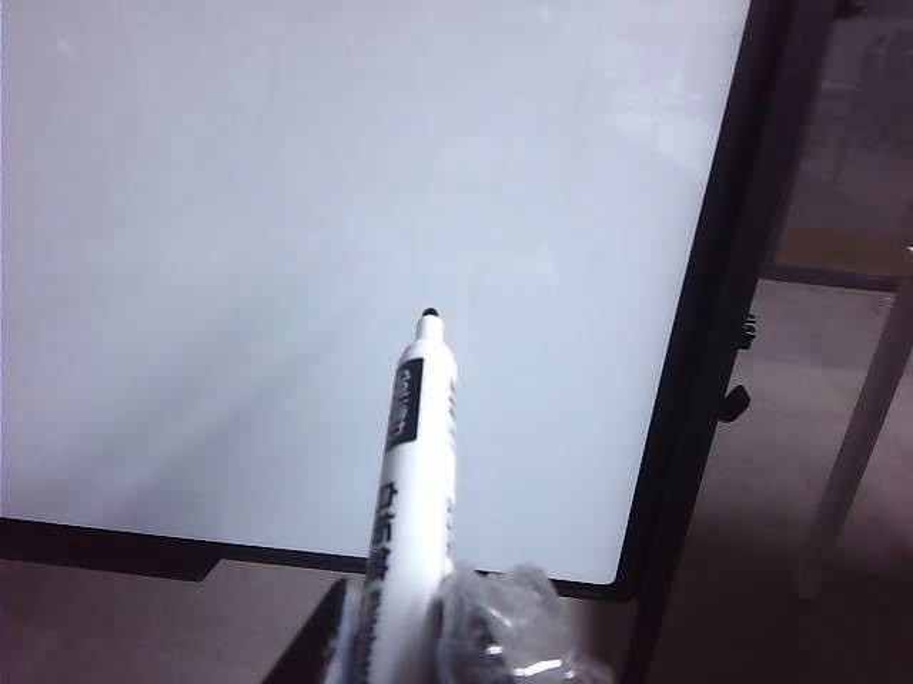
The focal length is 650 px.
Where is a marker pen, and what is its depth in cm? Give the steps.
Position in the image: (410, 535)
Endpoints: (379, 494), (452, 504)
Span in the image = √((452 − 379)² + (504 − 494)²) = 74 px
Real span ≈ 1.3 cm
Depth = focal length × real span / span in the image = 650 × 1.3 / 74 = 11.4 cm
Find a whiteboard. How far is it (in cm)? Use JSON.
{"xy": [248, 184], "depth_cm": 39.6}
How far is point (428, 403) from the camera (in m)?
0.132
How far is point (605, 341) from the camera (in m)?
0.424
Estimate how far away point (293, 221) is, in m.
0.404
